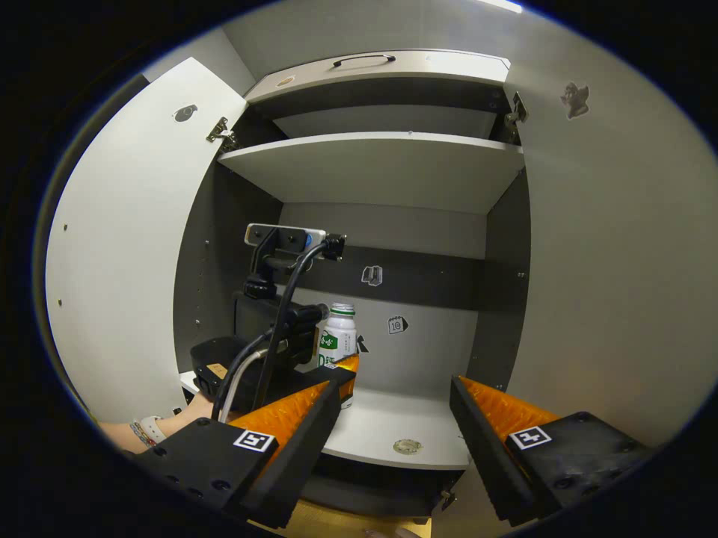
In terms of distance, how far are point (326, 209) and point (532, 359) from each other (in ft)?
1.68

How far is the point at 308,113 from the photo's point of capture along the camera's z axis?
411mm

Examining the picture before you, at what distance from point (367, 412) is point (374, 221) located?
42.5 centimetres

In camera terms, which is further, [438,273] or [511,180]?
[438,273]

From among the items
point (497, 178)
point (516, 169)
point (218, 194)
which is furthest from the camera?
point (218, 194)

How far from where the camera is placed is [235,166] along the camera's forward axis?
0.38m

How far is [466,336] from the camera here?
42.4 centimetres

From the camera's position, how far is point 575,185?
107 millimetres

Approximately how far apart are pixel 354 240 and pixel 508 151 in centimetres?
36.3

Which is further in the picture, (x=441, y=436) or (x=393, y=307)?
(x=393, y=307)

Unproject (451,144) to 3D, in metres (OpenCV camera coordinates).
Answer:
(0.110, -0.179, 0.247)

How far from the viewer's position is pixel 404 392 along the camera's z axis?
0.43 metres

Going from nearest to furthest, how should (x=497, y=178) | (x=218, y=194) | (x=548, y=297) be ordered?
(x=548, y=297), (x=497, y=178), (x=218, y=194)

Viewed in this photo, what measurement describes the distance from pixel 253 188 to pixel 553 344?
22.55 inches

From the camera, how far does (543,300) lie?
15.4cm

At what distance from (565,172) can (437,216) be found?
35.4 centimetres

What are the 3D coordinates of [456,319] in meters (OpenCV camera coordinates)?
(0.191, 0.113, 0.434)

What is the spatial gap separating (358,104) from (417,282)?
16.80 inches

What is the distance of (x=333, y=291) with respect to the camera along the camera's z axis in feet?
1.68

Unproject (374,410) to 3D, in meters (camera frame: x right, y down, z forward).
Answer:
(0.018, 0.277, 0.347)

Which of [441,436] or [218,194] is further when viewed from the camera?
[218,194]

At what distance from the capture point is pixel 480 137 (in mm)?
394

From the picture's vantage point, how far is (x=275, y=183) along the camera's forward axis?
45.9 cm
